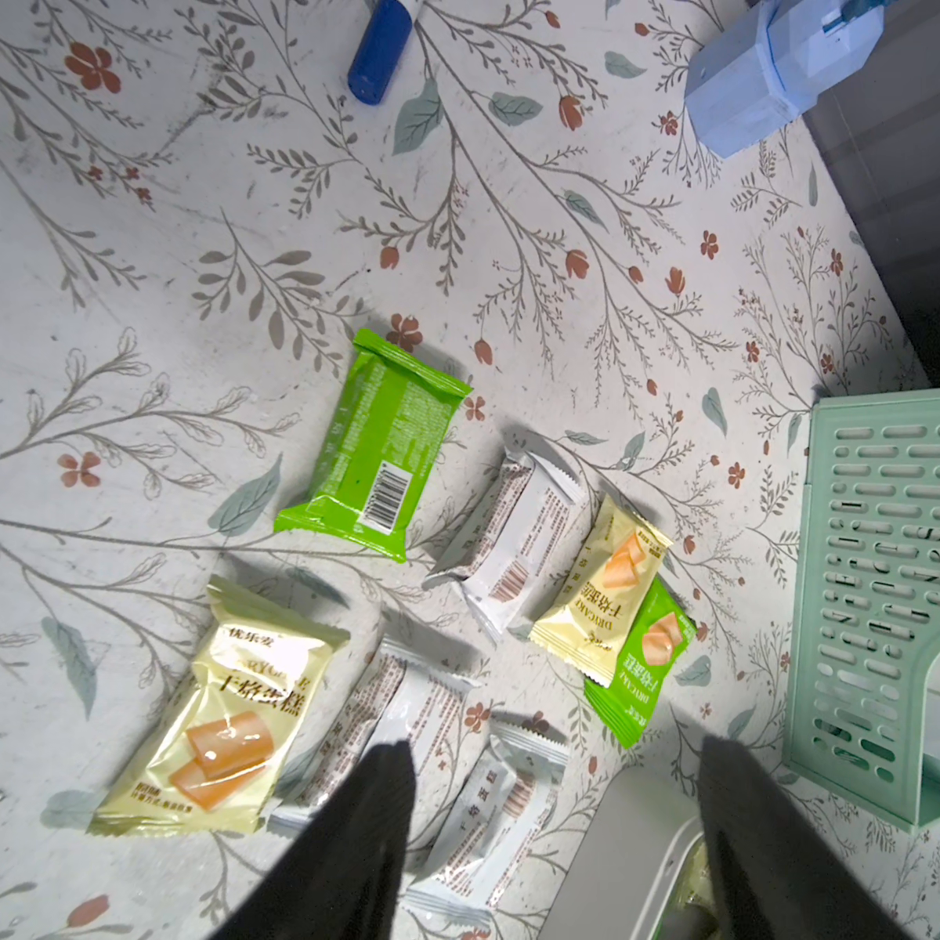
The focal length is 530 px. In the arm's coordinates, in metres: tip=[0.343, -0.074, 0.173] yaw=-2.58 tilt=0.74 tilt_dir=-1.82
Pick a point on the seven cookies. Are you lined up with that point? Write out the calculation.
Seven cookies: pixel (513, 529)
Spot straight below the gripper: (346, 601)
Error right in the image ≈ 0.068 m
Error up in the image ≈ 0.027 m
Image right, in the arm's axes = (cos(yaw), sin(yaw)) = (cos(-2.58), sin(-2.58)) = (-0.846, -0.533)
Image up, in the arm's axes = (-sin(yaw), cos(yaw)) = (0.533, -0.846)
Move = error right × image right + error up × image up = 0.068 × (-0.846, -0.533) + 0.027 × (0.533, -0.846) = (-0.043, -0.059) m
Goal = tip + move = (0.343, -0.074) + (-0.043, -0.059) = (0.300, -0.133) m
Length of the move = √((-0.043)² + (-0.059)²) = 0.073 m
Lined up (within 0.02 m)? 0.073 ≥ 0.02, so no
